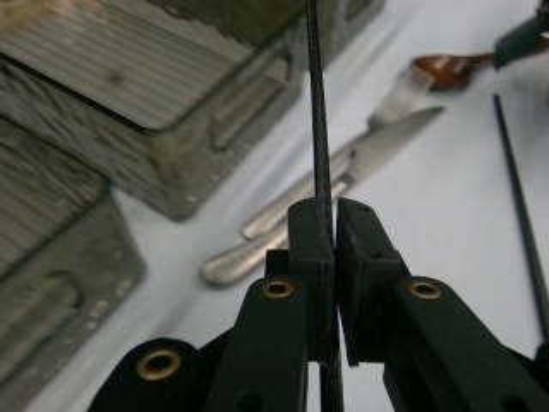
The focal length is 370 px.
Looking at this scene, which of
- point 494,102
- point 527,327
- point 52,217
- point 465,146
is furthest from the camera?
point 494,102

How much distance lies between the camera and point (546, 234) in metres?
0.24

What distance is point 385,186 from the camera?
0.25 meters

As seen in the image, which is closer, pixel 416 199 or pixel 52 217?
pixel 52 217

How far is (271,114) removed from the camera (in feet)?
0.86

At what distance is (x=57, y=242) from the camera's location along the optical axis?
0.14 metres

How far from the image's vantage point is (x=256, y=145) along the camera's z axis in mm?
267

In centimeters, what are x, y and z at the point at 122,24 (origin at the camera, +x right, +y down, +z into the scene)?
(-13.6, -16.2, 34.0)

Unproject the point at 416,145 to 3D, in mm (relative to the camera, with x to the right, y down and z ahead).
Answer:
(107, -46, 275)

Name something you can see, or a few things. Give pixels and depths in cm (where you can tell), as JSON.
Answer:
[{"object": "thin black chopstick", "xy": [318, 121]}, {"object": "knife", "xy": [381, 146], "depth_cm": 26.6}, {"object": "brown spoon", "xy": [450, 69], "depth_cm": 30.5}]

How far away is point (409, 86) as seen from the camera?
0.996 ft

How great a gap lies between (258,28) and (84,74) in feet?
0.46

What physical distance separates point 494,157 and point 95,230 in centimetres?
27.1

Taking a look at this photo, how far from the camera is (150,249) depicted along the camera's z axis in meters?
0.22

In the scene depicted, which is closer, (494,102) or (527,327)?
(527,327)

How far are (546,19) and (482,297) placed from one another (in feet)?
0.67

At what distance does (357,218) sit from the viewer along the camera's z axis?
0.09 m

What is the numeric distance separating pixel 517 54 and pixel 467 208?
0.13 m
